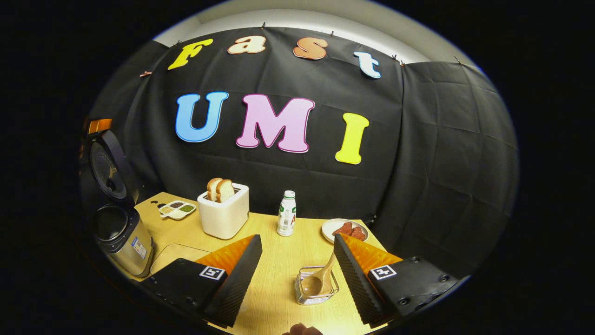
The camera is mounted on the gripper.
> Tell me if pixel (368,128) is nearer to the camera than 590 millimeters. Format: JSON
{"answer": false}
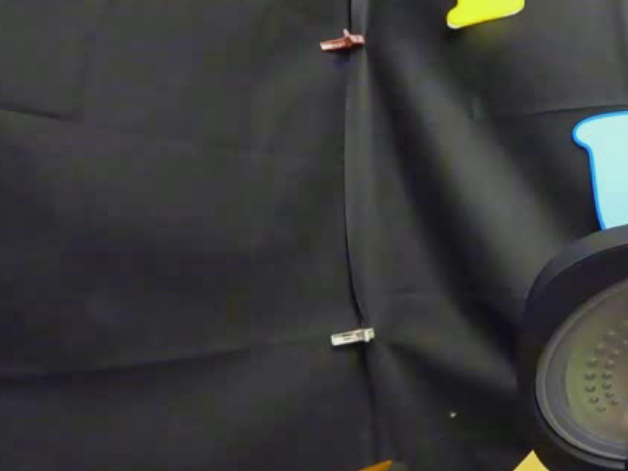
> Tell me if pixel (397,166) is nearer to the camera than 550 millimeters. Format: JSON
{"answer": false}
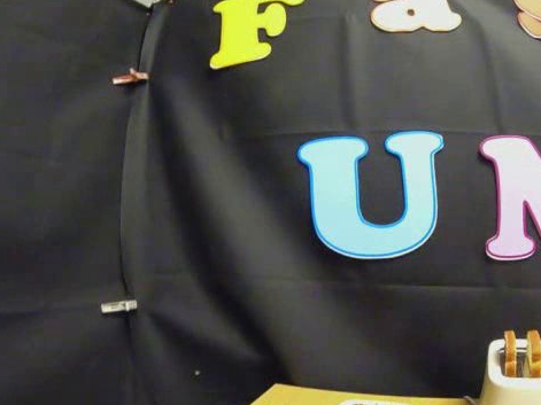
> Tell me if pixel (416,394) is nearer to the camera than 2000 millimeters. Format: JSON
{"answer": true}
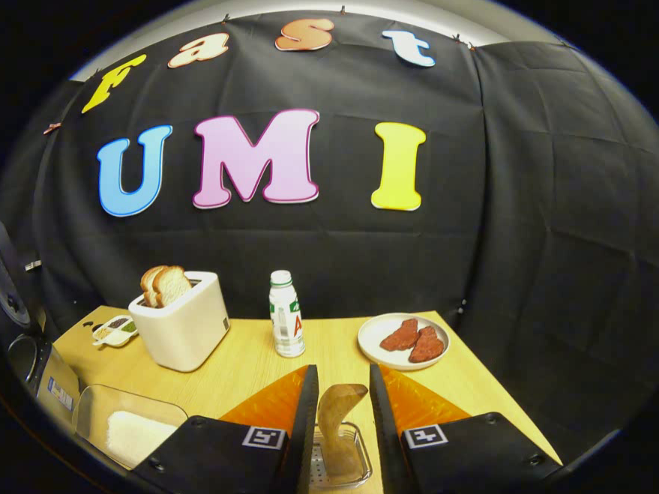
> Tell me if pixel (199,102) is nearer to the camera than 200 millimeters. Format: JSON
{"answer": false}
